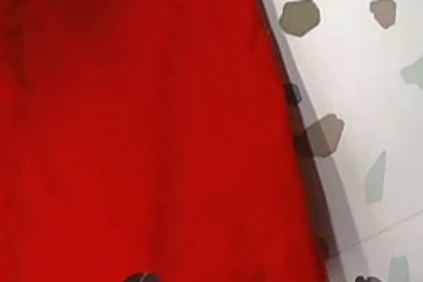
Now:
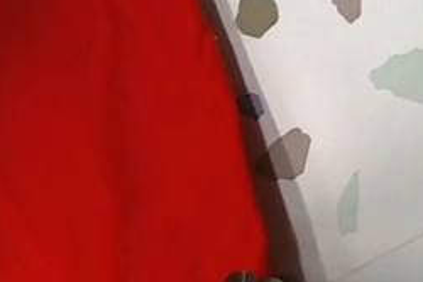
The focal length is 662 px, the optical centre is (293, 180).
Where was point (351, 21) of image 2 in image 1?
[385, 27]
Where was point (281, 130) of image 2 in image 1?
[318, 115]
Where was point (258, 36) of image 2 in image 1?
[300, 35]
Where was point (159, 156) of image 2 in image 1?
[201, 134]
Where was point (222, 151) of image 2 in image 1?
[263, 131]
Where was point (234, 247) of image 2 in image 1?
[270, 213]
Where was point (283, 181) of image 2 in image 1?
[318, 158]
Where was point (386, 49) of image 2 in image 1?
[416, 51]
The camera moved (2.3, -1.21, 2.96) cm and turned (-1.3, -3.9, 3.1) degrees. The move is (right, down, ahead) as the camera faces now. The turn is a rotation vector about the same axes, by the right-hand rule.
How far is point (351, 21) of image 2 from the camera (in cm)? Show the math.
Match in image 1: (385, 27)
Lens distortion: small
With the camera's turn undone = (385, 27) rotated by (1.3, 3.9, -3.1) degrees = (423, 3)
Parallax in x = 423 - 351 = 72 px
Pixels from centre = 423 - 293 = 130 px
Depth = (focal length * move right - pixels from centre * move ahead) / parallax = (662 * 2.3 - 130 * 2.96) / 72 = (1522.6 - 384.8) / 72 = 1137.8 / 72 = 15.8 cm
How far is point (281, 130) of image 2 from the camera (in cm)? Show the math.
Match in image 1: (318, 115)
Lens distortion: small
With the camera's turn undone = (318, 115) rotated by (1.3, 3.9, -3.1) degrees = (359, 97)
Parallax in x = 359 - 281 = 78 px
Pixels from centre = 359 - 293 = 66 px
Depth = (focal length * move right - pixels from centre * move ahead) / parallax = (662 * 2.3 - 66 * 2.96) / 78 = (1522.6 - 195.36) / 78 = 1327.24 / 78 = 17.0 cm
